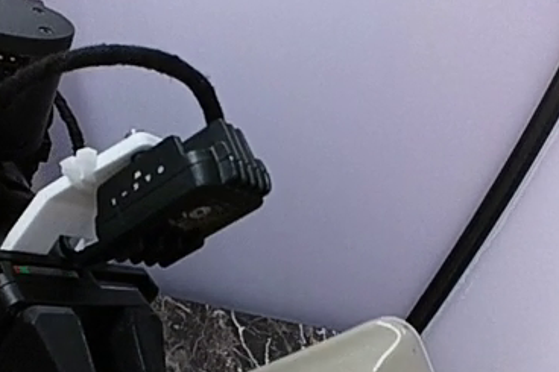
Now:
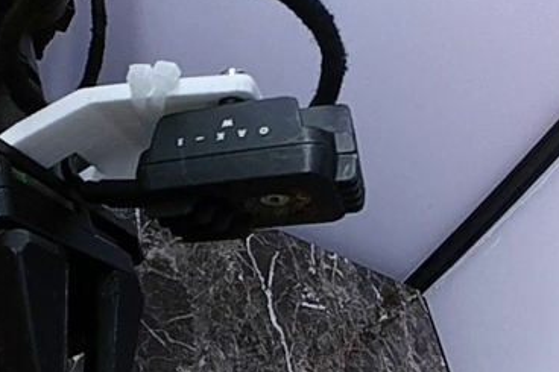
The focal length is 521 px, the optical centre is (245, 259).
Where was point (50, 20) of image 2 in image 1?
moved
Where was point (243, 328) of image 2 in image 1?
out of view
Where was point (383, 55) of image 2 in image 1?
[333, 142]
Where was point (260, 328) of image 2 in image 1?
out of view
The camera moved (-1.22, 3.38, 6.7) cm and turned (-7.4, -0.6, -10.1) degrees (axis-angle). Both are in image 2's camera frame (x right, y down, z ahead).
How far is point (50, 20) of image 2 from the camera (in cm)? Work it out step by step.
Match in image 1: it moved, so can't triangulate
Depth by eye ≈ 16.5 cm
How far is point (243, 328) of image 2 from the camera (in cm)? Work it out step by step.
Match in image 1: out of view, so can't triangulate
Depth by eye ≈ 57.5 cm
